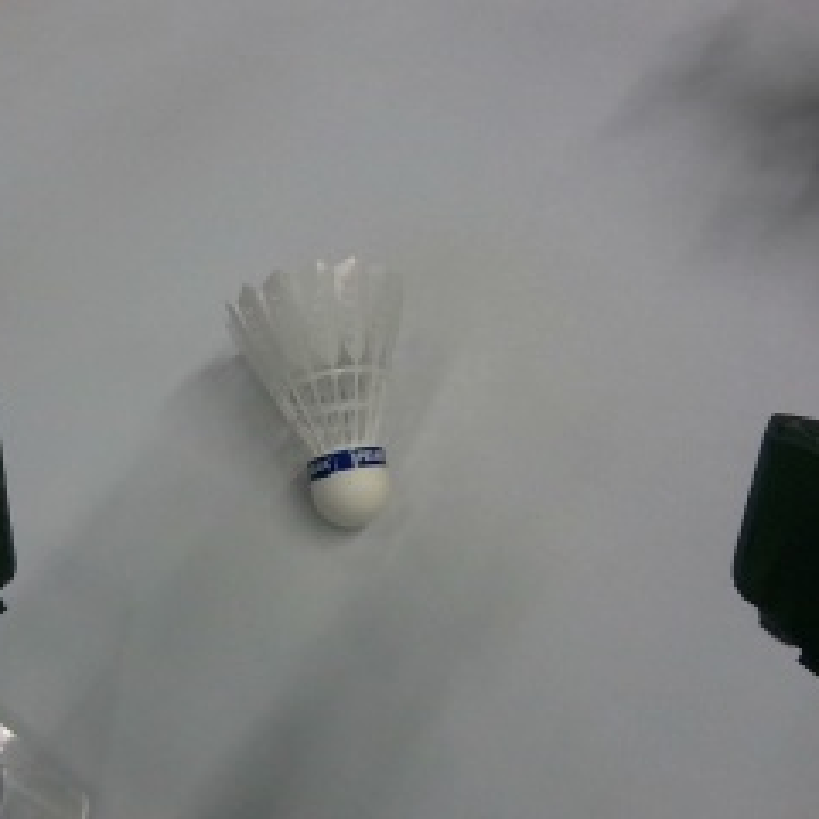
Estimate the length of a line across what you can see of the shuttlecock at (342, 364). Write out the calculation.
Physical span ≈ 6.8 cm
Edges: (297, 268), (388, 462)
Span in pixels = √((388 - 297)² + (462 - 268)²) = 214 px
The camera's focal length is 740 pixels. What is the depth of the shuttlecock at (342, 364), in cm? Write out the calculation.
Depth = focal length × physical span / span in pixels = 740 × 6.8 / 214 = 23.5 cm
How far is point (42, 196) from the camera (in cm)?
33.0
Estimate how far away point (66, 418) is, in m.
0.272
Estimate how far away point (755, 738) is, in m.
0.214
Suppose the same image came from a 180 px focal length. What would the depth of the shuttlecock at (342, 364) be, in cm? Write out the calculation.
Depth = focal length × physical span / span in pixels = 180 × 6.8 / 214 = 5.7 cm
